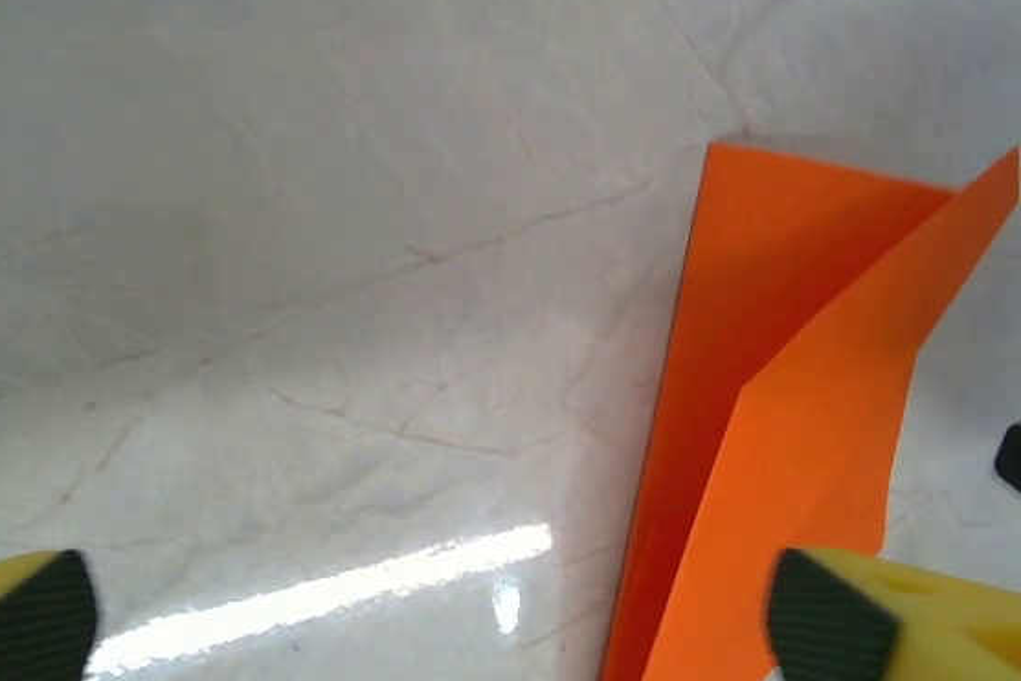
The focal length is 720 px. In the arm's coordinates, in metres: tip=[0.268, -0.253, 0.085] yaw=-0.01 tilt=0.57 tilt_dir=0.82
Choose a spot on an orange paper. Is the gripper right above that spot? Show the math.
Orange paper: at (823, 272)
Spot straight below the gripper: (302, 469)
Error right in the picture ≈ 0.148 m
Error up in the picture ≈ 0.041 m
Picture right, in the arm's axes = (cos(yaw), sin(yaw)) = (cos(-0.01), sin(-0.01)) = (1.000, -0.010)
Picture up, in the arm's axes = (-sin(yaw), cos(yaw)) = (0.010, 1.000)
Move = error right · picture right + error up · picture up = 0.148 · (1.000, -0.010) + 0.041 · (0.010, 1.000) = (0.148, 0.040) m
New position = tip + move = (0.268, -0.253) + (0.148, 0.040) = (0.416, -0.213) m
Distance to move = √(0.148² + 0.040²) = 0.153 m
Lined up (within 0.02 m)? 0.153 ≥ 0.02, so no
